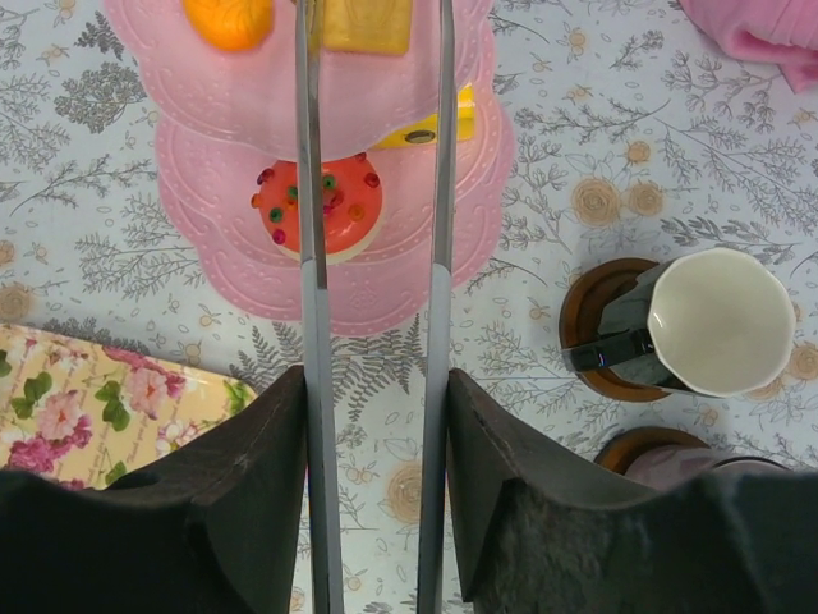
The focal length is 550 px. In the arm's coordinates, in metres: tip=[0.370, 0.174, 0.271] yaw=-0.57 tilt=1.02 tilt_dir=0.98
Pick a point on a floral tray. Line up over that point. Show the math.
Floral tray: pixel (74, 409)
Spot straight below the gripper: (372, 388)
Offset right in the picture: about -0.216 m
Offset up in the picture: about -0.014 m
Picture right, in the arm's axes = (cos(yaw), sin(yaw)) = (cos(-0.57), sin(-0.57)) = (0.842, -0.540)
Picture up, in the arm's axes = (-sin(yaw), cos(yaw)) = (0.540, 0.842)
Move = offset right * picture right + offset up * picture up = -0.216 * (0.842, -0.540) + (-0.014) * (0.540, 0.842) = (-0.189, 0.105) m
New position = tip + move = (0.370, 0.174) + (-0.189, 0.105) = (0.181, 0.279) m
Distance to move = sqrt((-0.189)^2 + 0.105^2) = 0.216 m
Lined up already (within 0.02 m)? 0.216 >= 0.02, so no
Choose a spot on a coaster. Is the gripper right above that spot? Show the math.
Coaster: pixel (610, 280)
Spot straight below the gripper: (372, 388)
Offset right in the picture: about 0.181 m
Offset up in the picture: about 0.079 m
Picture right, in the arm's axes = (cos(yaw), sin(yaw)) = (cos(-0.57), sin(-0.57)) = (0.842, -0.540)
Picture up, in the arm's axes = (-sin(yaw), cos(yaw)) = (0.540, 0.842)
Move = offset right * picture right + offset up * picture up = 0.181 * (0.842, -0.540) + 0.079 * (0.540, 0.842) = (0.195, -0.031) m
New position = tip + move = (0.370, 0.174) + (0.195, -0.031) = (0.565, 0.143) m
Distance to move = sqrt(0.195^2 + (-0.031)^2) = 0.197 m
Lined up (within 0.02 m)? 0.197 >= 0.02, so no
